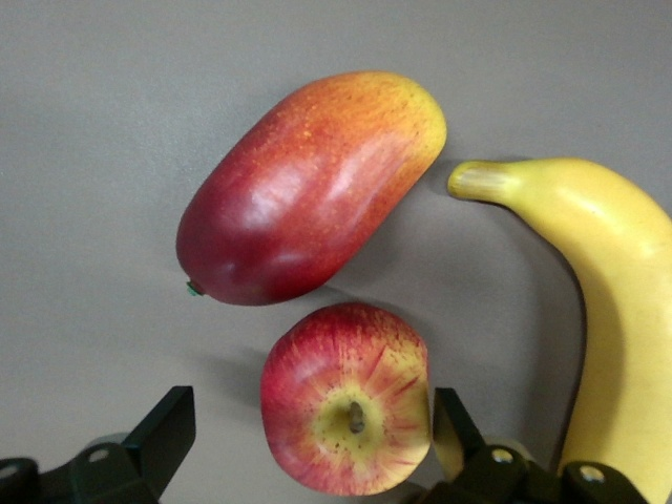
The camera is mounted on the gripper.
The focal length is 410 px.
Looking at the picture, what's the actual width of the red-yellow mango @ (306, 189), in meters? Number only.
0.061
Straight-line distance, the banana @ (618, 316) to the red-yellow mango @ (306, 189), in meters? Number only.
0.139
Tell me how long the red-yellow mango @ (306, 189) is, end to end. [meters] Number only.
0.114
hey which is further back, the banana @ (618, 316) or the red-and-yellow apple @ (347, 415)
banana
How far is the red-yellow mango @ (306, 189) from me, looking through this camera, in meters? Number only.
0.145
